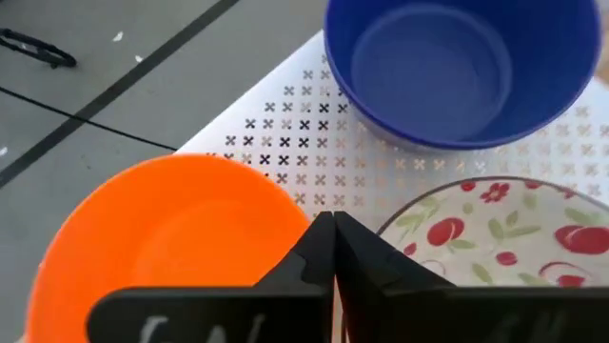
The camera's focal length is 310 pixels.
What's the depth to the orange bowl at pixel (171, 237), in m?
0.169
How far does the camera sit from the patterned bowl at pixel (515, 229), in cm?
13.4
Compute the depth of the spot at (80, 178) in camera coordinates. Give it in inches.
46.1
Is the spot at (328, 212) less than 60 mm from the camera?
nope
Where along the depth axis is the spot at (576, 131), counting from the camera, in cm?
17.0
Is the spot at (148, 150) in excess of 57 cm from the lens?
yep
